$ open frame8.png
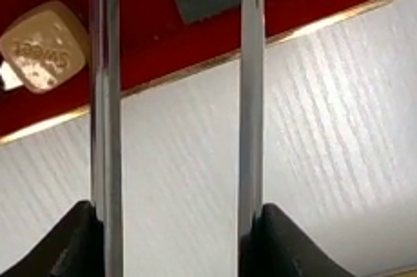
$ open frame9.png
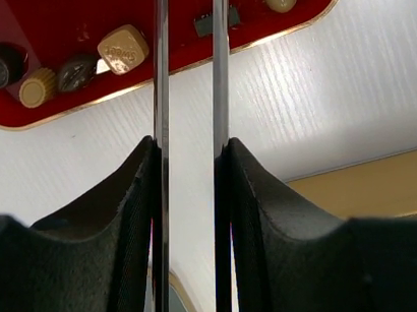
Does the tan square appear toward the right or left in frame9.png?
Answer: left
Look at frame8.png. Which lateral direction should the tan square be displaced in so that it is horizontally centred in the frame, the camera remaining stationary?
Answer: right
